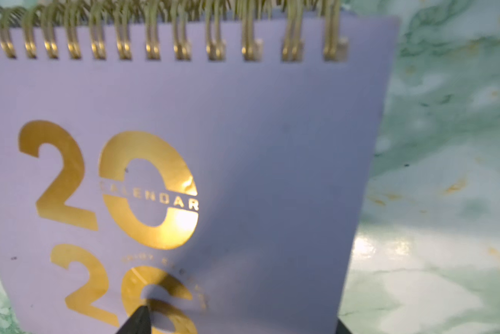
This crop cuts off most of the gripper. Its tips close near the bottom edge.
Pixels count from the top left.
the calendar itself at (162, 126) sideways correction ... Left 17mm.
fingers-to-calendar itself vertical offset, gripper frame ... Up 69mm.
